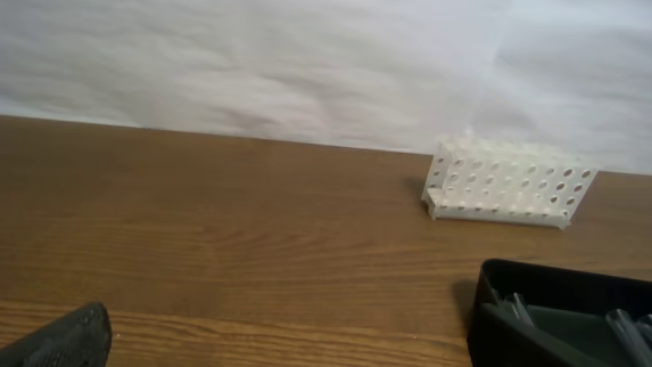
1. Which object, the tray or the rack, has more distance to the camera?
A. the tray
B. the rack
B
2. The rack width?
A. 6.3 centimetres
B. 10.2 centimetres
B
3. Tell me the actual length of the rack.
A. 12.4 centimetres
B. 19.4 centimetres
B
